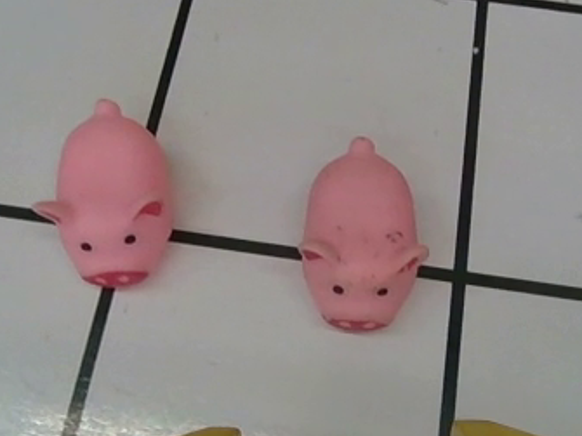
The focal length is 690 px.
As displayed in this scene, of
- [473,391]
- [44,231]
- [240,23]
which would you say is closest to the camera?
[473,391]

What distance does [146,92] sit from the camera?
0.224 m

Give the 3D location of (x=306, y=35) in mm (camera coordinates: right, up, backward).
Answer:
(5, 61, -228)

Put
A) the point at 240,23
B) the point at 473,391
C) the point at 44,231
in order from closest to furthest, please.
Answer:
the point at 473,391 → the point at 44,231 → the point at 240,23

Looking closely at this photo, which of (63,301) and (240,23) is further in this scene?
(240,23)

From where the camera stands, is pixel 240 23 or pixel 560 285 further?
pixel 240 23

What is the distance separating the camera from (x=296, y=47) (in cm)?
22.7

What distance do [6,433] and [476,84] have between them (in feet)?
0.567

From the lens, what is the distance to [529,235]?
0.200m

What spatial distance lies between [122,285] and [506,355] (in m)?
0.109

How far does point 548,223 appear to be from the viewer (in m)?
0.201

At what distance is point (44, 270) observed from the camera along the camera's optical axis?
20.5 cm

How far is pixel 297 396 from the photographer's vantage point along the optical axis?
7.40 inches

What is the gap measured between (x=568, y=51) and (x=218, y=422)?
161 mm

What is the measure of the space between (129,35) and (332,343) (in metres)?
0.123

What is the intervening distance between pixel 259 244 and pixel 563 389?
0.095m

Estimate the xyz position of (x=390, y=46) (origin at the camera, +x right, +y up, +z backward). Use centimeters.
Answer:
(3.3, 5.7, -22.6)

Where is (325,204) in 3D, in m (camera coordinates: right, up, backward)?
(0.009, 0.004, -0.183)

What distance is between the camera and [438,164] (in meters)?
0.210

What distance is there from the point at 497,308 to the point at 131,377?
4.12 inches

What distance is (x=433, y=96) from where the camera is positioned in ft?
0.715

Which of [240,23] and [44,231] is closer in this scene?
[44,231]

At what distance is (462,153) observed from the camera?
0.691ft
